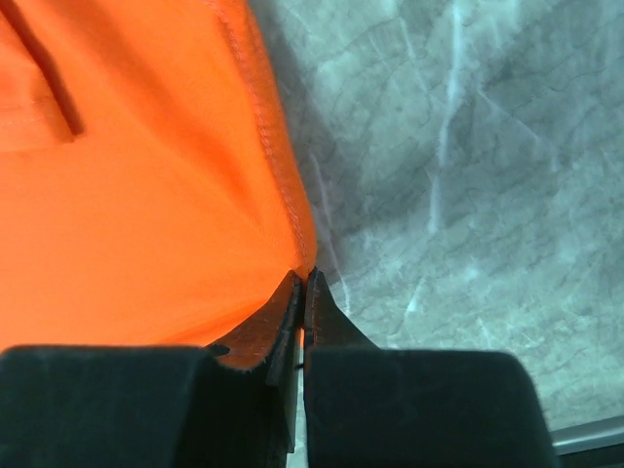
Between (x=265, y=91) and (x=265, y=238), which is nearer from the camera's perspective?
(x=265, y=91)

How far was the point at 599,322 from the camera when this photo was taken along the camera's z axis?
163mm

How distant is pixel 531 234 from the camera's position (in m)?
0.149

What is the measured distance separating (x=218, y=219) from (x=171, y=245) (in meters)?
0.031

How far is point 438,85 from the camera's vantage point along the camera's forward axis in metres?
0.128

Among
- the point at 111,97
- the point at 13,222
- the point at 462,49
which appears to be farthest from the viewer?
the point at 13,222

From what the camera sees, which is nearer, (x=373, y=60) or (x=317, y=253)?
(x=373, y=60)

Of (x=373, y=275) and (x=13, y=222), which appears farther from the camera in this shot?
(x=13, y=222)

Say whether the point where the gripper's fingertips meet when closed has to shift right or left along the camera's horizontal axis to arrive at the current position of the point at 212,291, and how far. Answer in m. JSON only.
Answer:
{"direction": "left", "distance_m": 0.048}

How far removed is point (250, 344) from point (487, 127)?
108 millimetres

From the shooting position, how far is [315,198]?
6.29 inches

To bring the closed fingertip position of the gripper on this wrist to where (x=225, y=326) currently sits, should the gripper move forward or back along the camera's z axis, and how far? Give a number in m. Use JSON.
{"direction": "forward", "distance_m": 0.051}

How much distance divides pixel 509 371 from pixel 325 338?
0.174ft

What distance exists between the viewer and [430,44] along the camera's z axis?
4.83 inches

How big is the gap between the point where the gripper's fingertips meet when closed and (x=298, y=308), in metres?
0.042

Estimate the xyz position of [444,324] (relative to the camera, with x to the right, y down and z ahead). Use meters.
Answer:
(0.058, 0.043, 0.180)

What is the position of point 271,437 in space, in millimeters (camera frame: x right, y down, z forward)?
(-9, 36, 67)

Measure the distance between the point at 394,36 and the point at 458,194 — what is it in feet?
0.201

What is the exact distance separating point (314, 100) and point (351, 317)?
0.341 feet

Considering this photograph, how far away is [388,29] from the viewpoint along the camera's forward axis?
0.123 metres

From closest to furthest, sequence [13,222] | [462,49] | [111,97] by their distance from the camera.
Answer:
[462,49] < [111,97] < [13,222]

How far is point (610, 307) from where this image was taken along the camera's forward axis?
6.22 inches

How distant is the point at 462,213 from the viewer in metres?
0.150

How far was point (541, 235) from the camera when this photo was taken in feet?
0.486

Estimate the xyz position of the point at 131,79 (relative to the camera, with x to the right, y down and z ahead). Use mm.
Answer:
(-72, -58, 146)

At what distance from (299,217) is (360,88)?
0.057m

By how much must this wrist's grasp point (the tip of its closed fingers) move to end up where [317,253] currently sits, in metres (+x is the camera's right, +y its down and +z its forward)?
(0.004, -0.009, 0.024)
